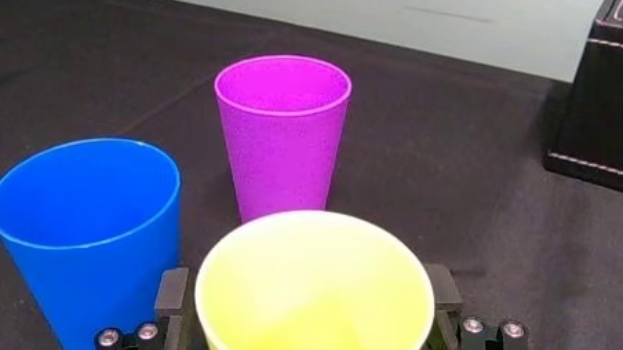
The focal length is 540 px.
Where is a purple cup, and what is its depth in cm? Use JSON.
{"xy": [294, 84], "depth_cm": 28.5}
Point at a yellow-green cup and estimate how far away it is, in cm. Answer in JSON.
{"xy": [314, 303], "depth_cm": 18.9}
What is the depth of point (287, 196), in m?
0.256
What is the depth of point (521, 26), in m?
0.680
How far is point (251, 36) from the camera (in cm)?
52.8
